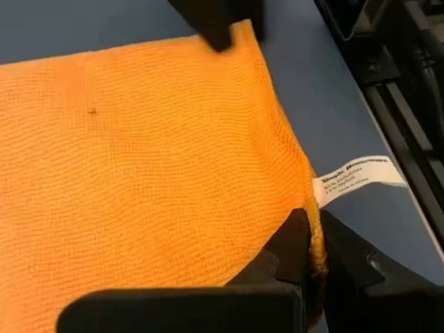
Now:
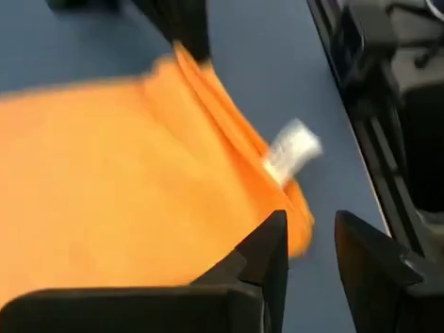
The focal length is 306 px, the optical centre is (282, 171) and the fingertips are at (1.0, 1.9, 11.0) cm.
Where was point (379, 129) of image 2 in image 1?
[401, 99]
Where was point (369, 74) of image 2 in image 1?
[382, 18]
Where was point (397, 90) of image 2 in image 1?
[431, 35]
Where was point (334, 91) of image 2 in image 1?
[335, 52]
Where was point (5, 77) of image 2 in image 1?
out of view
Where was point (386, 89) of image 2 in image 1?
[414, 35]
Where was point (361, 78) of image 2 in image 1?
[373, 25]
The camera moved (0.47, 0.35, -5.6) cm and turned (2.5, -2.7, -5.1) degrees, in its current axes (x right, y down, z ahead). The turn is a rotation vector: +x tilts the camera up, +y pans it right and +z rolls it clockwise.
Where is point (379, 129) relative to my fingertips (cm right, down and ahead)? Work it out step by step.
Same point in image 1: (401, 99)
Lens distortion: small
Without the rotation = (401, 99) rotated by (-2.5, 2.7, 5.1) degrees = (422, 123)
Shift in x = 422 - 379 = 43 px
Pixels from centre = 422 - 282 = 140 px
Depth = (focal length · move right - pixels from centre · move ahead) / shift = (306 · 0.47 - 140 · (-5.6)) / 43 = (143.82 - (-784)) / 43 = 927.82 / 43 = 21.6 cm
Right of the camera = (x - centre x) · depth / focal length = (379 - 282) · 21.6 / 306 = 6.8 cm
Down from the camera = (y - centre y) · depth / focal length = (129 - 171) · 21.6 / 306 = -3.0 cm
From the fingertips = (right, down, depth) - fingertips = (6.8, -3.0, 21.6) - (1.0, 1.9, 11.0) = (5.8, -4.9, 10.6) cm
Would the fingertips close on that exact spot? no
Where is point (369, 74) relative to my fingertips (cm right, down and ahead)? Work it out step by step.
Same point in image 1: (382, 18)
Lens distortion: small
Without the rotation = (382, 18) rotated by (-2.5, 2.7, 5.1) degrees = (409, 42)
Shift in x = 409 - 369 = 40 px
Pixels from centre = 409 - 282 = 127 px
Depth = (focal length · move right - pixels from centre · move ahead) / shift = (306 · 0.47 - 127 · (-5.6)) / 40 = (143.82 - (-711.2)) / 40 = 855.02 / 40 = 21.4 cm
Right of the camera = (x - centre x) · depth / focal length = (369 - 282) · 21.4 / 306 = 6.1 cm
Down from the camera = (y - centre y) · depth / focal length = (74 - 171) · 21.4 / 306 = -6.8 cm
From the fingertips = (right, down, depth) - fingertips = (6.1, -6.8, 21.4) - (1.0, 1.9, 11.0) = (5.1, -8.7, 10.4) cm
Would the fingertips close on that exact spot? no
